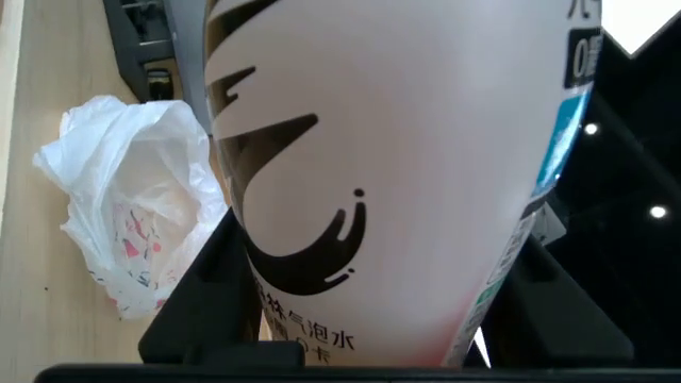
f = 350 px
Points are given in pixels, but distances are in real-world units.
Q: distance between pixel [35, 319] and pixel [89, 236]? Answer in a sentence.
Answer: A string stretched from pixel [35, 319] to pixel [89, 236] would measure 6.9 cm.
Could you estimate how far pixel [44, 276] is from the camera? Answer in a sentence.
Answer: The distance from the camera to pixel [44, 276] comes out to 28.0 cm.
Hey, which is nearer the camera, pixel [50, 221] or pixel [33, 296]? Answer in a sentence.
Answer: Of pixel [50, 221] and pixel [33, 296], the camera is closer to pixel [33, 296].
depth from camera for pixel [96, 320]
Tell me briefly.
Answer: Pixel [96, 320] is at a depth of 33.8 cm.
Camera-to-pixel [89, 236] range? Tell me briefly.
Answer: In camera coordinates, pixel [89, 236] has a depth of 26.9 cm.
